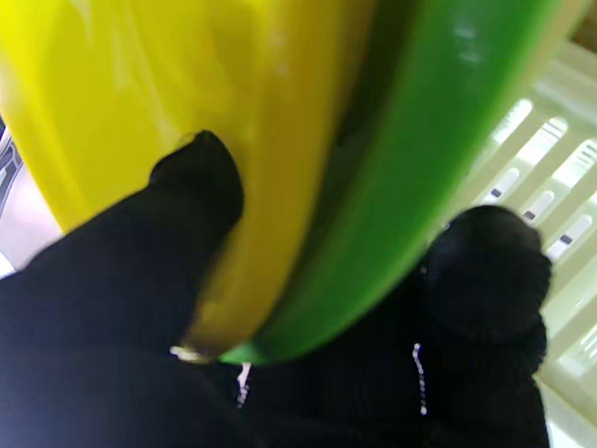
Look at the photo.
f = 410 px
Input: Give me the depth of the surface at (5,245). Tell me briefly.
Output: It's roughly 1038 mm from the lens.
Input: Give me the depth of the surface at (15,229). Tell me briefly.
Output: It's roughly 1018 mm from the lens.
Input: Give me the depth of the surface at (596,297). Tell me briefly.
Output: It's roughly 203 mm from the lens.
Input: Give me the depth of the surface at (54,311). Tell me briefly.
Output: It's roughly 61 mm from the lens.
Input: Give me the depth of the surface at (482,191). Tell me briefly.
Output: It's roughly 233 mm from the lens.
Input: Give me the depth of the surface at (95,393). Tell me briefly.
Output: It's roughly 55 mm from the lens.
